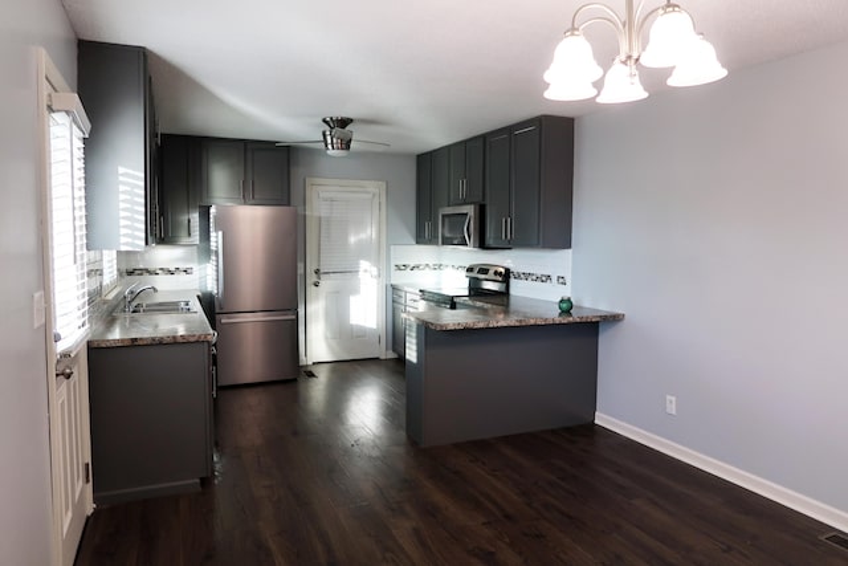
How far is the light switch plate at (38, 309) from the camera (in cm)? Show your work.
Opposite edges: (39, 290), (38, 328)
Real size ≈ 12.3 cm
Size in pixels = √((39 - 38)² + (328 - 290)²) = 38 px
Focal length ≈ 580 px
Depth = focal length · real size / size in pixels = 580 · 12.3 / 38 = 187.7 cm
